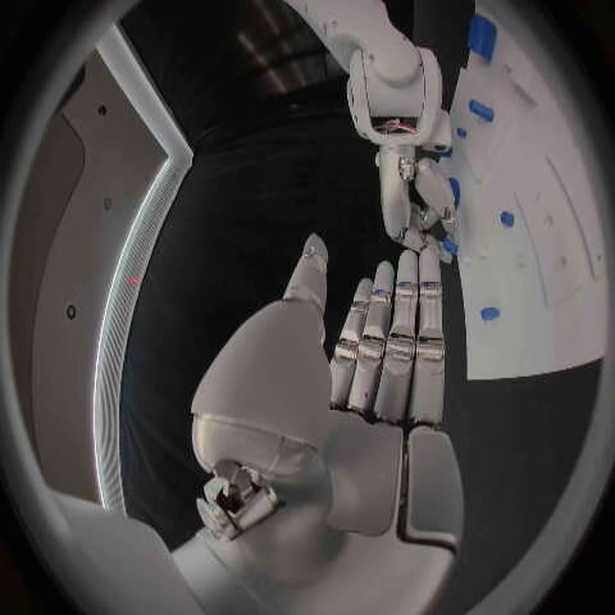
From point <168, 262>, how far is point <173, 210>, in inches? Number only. 19.4
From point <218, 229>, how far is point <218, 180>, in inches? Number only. 19.5
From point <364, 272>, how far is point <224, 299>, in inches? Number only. 26.7
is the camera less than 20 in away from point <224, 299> Nope
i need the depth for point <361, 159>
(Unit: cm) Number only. 99.3
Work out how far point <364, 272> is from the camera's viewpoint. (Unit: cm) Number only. 76.0
